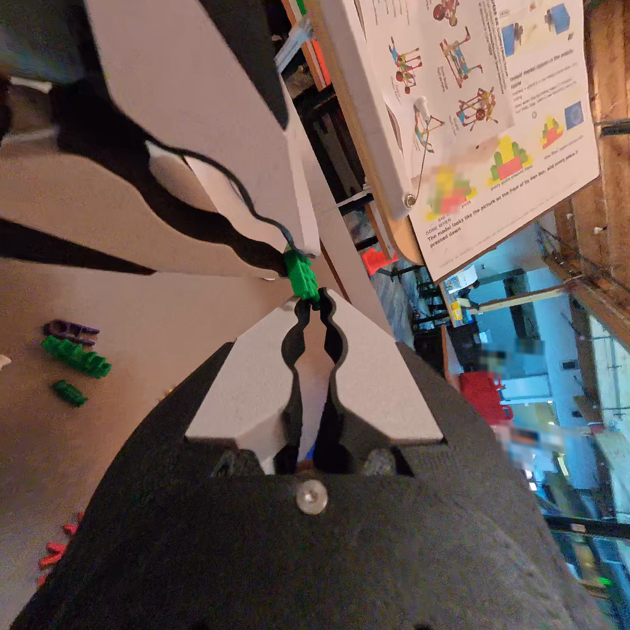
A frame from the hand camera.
Prompt: distance camera the spot at [293, 93]
Give it in centimetres. Answer in a sentence.
Response: The depth of the spot at [293, 93] is 229.2 centimeters.

Prompt: I want to know how far the spot at [433, 374] is from the camera. Give it in centimetres. Answer in a sentence.
Response: Relative to the camera, the spot at [433, 374] sits at a depth of 8.1 centimeters.

Prompt: Give me the depth of the spot at [15, 88]. Give it in centimetres. Answer in a sentence.
Response: The estimated depth of the spot at [15, 88] from the camera is 6.3 centimeters.

Prompt: What's the z-distance of the spot at [294, 0] from the camera? Give it in centimetres. Answer in a sentence.
Response: The depth of the spot at [294, 0] is 131.3 centimeters.

Prompt: Along the viewing direction, how far away is the spot at [610, 479]? Give it in centimetres. Answer in a sentence.
Response: The depth of the spot at [610, 479] is 479.8 centimeters.

